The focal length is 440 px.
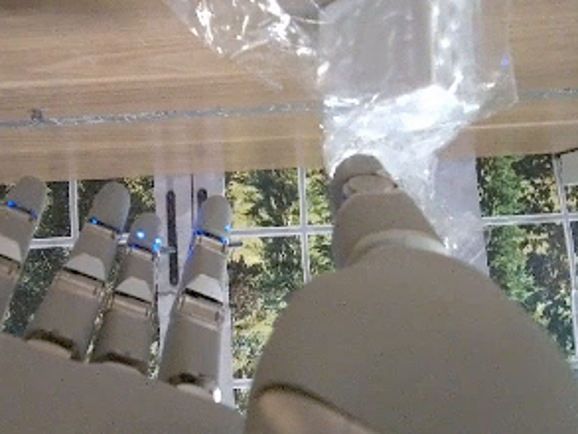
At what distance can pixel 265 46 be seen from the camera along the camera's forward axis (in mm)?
266

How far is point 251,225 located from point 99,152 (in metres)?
0.252

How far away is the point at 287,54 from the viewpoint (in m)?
0.277

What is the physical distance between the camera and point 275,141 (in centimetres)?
49.5

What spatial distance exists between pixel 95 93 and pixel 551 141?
1.940ft

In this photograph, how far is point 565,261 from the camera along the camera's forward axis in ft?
2.464

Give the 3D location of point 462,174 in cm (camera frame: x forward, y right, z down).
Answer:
(73.1, 24.1, -5.3)

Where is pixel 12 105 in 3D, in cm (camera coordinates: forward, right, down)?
(29.4, -20.3, -7.7)

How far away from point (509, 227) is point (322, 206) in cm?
27.9

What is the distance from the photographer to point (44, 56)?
23.6cm

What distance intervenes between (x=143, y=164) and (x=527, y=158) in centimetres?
56.8

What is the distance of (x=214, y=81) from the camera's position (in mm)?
308

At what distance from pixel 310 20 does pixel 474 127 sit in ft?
1.121

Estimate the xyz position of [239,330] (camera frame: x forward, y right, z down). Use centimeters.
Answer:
(61.5, -7.3, 15.0)

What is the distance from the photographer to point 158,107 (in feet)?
1.123

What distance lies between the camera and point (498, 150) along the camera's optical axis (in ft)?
2.246

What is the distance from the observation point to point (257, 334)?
2.031 feet

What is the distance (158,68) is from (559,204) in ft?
2.221
